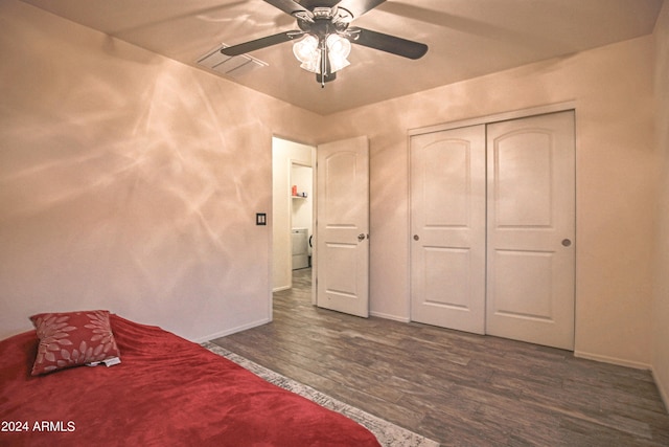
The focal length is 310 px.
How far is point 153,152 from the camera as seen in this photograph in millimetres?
2574

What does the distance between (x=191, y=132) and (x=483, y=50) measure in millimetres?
2585

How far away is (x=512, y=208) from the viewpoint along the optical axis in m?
2.94

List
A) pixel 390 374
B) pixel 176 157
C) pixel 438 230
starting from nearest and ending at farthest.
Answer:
pixel 390 374
pixel 176 157
pixel 438 230

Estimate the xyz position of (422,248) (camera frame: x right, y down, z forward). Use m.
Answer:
(0.97, 0.28, 3.45)

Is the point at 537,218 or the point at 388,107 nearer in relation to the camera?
the point at 537,218

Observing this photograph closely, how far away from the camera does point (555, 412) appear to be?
6.03 feet

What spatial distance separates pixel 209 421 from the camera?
1017 mm

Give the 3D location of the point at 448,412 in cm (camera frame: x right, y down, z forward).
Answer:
(67, 111, 184)

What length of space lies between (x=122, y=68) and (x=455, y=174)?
3064mm

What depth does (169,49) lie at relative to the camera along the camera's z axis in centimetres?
254

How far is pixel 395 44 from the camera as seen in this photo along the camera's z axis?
169cm

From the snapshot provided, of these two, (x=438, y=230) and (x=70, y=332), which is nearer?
(x=70, y=332)

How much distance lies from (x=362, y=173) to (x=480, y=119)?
4.43ft

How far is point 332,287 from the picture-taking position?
3988 millimetres

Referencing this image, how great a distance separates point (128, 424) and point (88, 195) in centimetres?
185

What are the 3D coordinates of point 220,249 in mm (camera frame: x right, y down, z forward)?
(-1110, 253, 3043)

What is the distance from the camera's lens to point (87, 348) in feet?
4.78

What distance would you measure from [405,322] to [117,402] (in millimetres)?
2862

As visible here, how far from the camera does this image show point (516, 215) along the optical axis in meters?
2.92

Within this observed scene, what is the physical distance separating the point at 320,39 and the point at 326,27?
0.33 ft

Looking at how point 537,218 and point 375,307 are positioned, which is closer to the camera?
point 537,218

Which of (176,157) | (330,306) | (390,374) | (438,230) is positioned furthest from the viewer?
(330,306)
